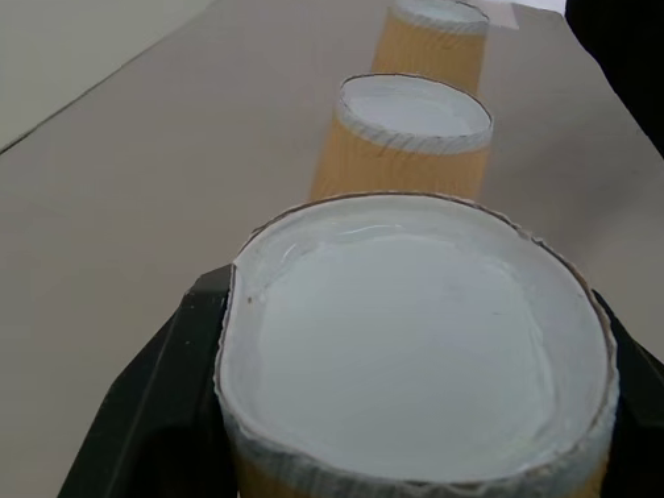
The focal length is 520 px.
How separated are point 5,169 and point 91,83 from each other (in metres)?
0.107

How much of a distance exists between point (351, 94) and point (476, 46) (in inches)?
5.45

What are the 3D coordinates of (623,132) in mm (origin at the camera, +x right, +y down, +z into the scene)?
(225, -90, 396)

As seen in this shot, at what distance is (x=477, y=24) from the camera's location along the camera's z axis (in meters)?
0.262

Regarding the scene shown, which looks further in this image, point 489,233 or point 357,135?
point 357,135

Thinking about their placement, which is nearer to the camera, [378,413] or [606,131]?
[378,413]

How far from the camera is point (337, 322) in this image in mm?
70

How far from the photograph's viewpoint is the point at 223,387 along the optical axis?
0.062 m

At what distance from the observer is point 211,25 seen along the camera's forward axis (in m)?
0.448

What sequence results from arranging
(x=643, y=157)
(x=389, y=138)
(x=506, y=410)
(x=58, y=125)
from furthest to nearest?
(x=643, y=157) → (x=58, y=125) → (x=389, y=138) → (x=506, y=410)

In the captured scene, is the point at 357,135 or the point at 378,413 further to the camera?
the point at 357,135

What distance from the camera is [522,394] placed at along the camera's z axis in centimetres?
6.2

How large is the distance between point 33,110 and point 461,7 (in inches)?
9.66

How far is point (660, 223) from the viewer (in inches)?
11.47

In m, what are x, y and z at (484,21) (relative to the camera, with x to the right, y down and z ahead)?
(0.078, -0.117, 0.264)

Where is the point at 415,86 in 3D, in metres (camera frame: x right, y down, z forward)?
(0.028, -0.055, 0.175)

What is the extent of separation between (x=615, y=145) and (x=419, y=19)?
0.202m

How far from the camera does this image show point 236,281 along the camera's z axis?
2.93 inches

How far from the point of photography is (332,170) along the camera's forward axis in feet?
0.520

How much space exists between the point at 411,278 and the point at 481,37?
9.16 inches

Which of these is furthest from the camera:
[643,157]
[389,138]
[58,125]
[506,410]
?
[643,157]

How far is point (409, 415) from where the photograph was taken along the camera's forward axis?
60mm
